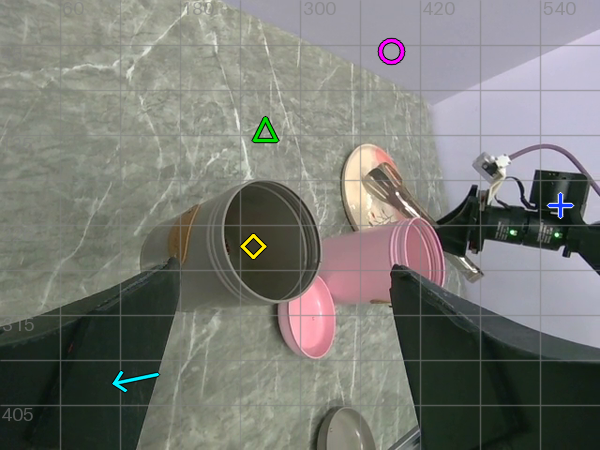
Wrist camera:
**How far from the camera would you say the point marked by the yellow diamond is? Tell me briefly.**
I'd estimate 16.1in.

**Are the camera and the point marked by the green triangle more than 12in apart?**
yes

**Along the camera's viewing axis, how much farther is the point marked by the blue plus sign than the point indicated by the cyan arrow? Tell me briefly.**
It's 17.1in farther away.

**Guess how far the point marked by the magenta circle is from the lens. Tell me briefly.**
Looks like 29.0in.

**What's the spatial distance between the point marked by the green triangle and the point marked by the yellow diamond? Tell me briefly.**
I'd say 8.1in.

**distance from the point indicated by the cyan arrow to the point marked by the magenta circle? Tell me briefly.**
Roughly 31.0in in a straight line.

